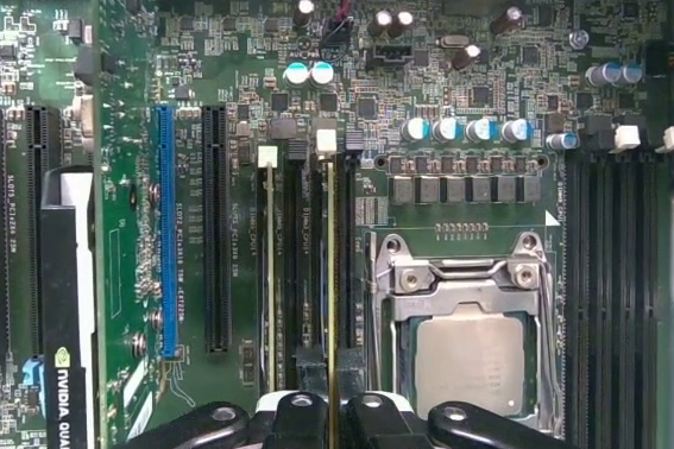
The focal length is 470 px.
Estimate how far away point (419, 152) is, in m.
0.183
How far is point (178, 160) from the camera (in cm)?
17.6
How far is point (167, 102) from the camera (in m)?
0.174
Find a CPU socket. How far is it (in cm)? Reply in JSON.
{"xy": [468, 342], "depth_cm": 18.0}
